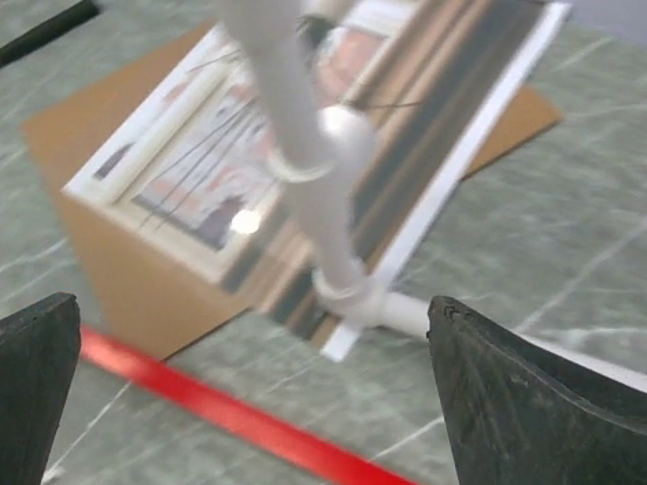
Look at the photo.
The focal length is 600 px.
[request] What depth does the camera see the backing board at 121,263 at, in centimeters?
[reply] 48
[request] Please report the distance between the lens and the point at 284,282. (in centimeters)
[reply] 46
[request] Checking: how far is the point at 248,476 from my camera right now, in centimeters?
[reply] 40
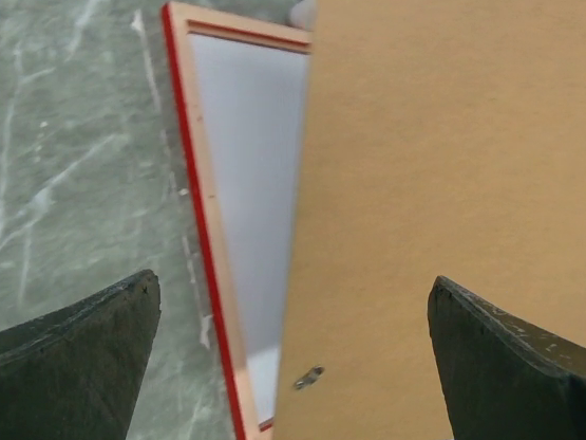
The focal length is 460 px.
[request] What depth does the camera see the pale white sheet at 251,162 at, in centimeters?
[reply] 50
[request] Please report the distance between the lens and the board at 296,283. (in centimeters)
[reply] 25
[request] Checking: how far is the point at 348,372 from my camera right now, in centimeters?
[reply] 29
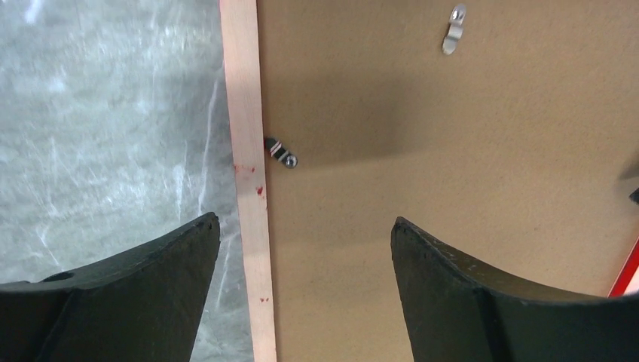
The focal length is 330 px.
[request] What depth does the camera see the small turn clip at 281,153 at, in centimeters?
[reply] 17
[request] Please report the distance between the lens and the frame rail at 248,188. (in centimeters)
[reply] 17
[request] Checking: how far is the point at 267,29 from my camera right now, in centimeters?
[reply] 15
